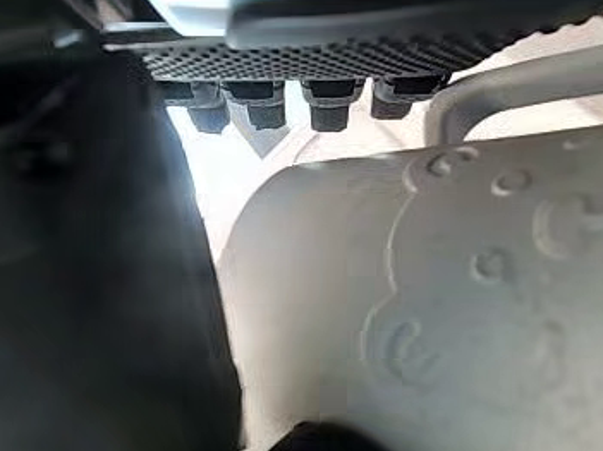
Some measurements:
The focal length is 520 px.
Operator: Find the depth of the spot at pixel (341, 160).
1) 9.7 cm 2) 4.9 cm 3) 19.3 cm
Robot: 1
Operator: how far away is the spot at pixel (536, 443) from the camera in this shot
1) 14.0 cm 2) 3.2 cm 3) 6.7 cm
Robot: 3
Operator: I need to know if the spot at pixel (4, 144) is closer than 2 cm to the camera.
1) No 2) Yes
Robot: 1
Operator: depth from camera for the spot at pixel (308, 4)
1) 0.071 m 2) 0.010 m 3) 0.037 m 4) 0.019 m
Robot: 1
